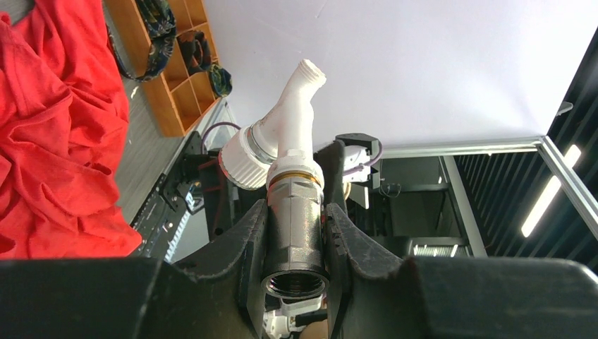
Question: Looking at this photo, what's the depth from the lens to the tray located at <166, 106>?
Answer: 571 mm

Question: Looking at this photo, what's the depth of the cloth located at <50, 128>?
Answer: 341 mm

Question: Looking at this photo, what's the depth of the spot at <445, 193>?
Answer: 4455 mm

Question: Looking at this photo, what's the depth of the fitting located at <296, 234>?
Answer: 115 mm

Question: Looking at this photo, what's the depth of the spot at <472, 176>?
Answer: 4336 mm

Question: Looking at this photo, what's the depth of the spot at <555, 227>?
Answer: 2766 mm

